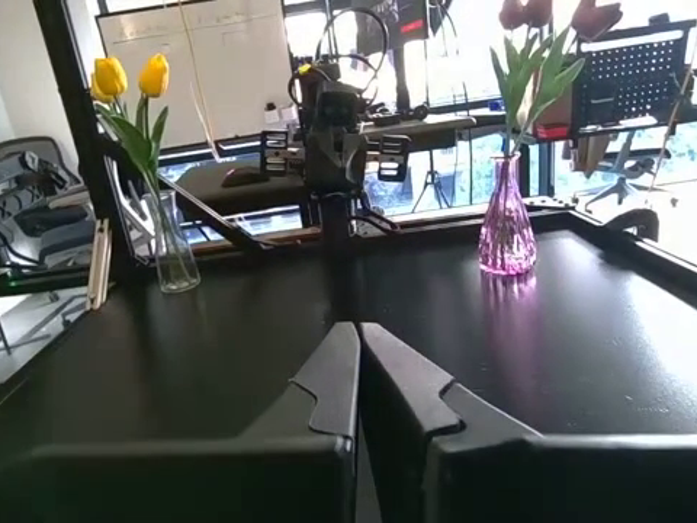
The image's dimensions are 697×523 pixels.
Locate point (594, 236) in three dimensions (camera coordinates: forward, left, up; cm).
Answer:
(69.5, -35.1, 3.6)

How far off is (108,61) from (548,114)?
89.57 inches

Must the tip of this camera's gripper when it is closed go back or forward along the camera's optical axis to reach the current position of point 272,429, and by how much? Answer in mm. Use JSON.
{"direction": "back", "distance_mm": 50}

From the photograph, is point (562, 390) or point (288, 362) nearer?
point (562, 390)

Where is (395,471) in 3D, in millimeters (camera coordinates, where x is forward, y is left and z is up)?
(76, -7, -34)

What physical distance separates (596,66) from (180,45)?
245.4 centimetres

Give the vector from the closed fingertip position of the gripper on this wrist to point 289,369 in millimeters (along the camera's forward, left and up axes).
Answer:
(342, 61, -85)

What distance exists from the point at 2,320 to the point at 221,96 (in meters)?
2.005

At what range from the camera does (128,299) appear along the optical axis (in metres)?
0.684

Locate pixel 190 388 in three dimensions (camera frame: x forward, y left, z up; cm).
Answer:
(43.6, 14.9, -12.0)

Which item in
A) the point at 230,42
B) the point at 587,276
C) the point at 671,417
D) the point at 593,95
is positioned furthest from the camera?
the point at 230,42

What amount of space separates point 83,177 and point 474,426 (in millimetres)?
786

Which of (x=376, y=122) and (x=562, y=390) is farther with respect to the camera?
(x=376, y=122)

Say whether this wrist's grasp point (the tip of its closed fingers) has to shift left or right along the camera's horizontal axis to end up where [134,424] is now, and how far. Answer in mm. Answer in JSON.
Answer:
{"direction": "left", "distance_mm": 188}

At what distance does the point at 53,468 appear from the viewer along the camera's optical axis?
0.108 ft

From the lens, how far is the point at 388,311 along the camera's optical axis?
546mm

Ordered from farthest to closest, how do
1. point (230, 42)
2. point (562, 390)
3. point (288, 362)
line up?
point (230, 42)
point (288, 362)
point (562, 390)

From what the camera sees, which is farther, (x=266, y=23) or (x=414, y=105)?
(x=266, y=23)

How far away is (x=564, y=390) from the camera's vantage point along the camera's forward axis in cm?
38.1

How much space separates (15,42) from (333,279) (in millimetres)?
3655

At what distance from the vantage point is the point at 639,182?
142.91 inches

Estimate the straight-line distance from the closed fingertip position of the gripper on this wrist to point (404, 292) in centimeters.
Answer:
49.1

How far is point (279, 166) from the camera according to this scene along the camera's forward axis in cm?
58.8

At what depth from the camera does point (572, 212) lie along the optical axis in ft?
2.487

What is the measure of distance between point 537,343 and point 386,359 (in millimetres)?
406

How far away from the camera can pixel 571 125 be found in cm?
231.2

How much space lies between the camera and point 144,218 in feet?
2.487
